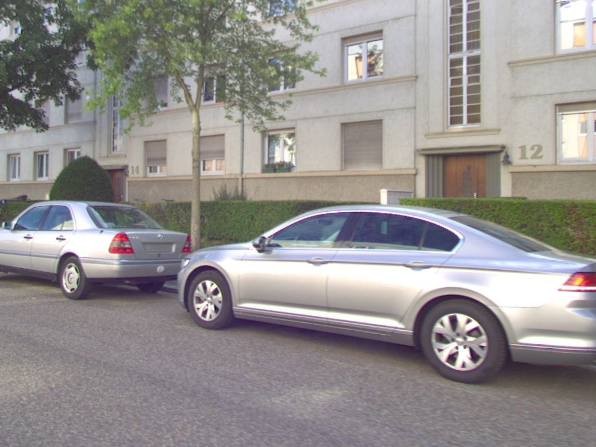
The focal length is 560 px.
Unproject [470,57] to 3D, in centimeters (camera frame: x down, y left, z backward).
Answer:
(-517, -543, -1834)

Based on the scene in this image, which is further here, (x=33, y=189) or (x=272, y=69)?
(x=33, y=189)

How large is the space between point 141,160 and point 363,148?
1164cm

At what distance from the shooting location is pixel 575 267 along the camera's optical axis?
463cm

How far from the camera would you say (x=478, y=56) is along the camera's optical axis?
18147 millimetres

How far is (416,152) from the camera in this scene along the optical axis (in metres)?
18.9

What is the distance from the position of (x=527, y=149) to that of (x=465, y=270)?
13457 mm

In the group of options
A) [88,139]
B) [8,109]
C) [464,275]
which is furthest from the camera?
[88,139]

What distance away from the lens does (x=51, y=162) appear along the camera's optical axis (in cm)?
3066

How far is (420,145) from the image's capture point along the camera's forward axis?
18841 mm

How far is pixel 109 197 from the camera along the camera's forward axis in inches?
851

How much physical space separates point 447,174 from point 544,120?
3283mm

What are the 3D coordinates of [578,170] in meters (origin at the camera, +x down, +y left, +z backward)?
(-1.46, -7.67, -16.52)

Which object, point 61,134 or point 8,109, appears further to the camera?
point 61,134

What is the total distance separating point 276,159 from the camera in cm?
2435

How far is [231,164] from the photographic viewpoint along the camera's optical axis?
2316 cm

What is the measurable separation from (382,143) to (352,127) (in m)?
1.27

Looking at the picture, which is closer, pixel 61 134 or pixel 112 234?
pixel 112 234

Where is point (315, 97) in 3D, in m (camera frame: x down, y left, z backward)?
(-4.53, -0.61, -20.80)

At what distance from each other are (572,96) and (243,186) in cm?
1185

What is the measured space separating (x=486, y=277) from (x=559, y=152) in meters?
13.5

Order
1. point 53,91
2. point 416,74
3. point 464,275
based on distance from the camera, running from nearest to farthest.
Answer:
point 464,275 → point 416,74 → point 53,91

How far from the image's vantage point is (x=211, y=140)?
2375 centimetres
